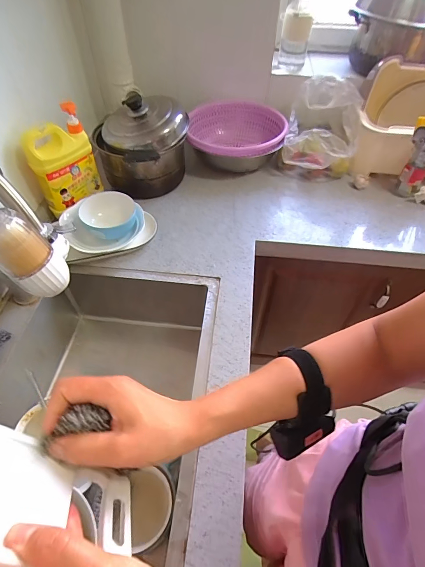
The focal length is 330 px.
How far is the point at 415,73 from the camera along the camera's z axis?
939 mm

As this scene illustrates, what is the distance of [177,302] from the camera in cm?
77.3

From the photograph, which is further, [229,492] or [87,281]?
[87,281]

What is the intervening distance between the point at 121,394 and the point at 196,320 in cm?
53.9

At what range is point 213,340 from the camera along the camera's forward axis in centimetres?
63.8

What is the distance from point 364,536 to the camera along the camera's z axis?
0.280 meters

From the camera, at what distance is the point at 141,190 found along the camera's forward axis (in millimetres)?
891

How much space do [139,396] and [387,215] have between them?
86.5 cm

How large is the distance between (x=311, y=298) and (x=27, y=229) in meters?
0.882

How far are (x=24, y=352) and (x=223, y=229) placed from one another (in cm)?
52.2

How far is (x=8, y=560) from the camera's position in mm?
181

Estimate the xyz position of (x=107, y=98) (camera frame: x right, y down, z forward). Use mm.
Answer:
(-326, -576, 1023)

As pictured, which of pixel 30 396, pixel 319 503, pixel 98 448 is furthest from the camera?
pixel 30 396

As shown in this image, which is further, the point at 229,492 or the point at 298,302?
the point at 298,302

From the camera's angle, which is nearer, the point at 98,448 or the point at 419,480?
the point at 419,480

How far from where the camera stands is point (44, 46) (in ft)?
2.694

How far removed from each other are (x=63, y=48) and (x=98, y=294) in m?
0.654

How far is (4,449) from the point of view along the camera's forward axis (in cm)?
24.8

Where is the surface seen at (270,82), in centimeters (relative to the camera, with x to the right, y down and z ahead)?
(19.8, -68.4, 111.6)

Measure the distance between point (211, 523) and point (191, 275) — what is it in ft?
1.499

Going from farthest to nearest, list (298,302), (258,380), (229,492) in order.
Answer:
(298,302) > (229,492) > (258,380)

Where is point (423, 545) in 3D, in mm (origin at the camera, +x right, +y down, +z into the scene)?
(125, 156, 193)

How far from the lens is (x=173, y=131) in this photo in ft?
2.725
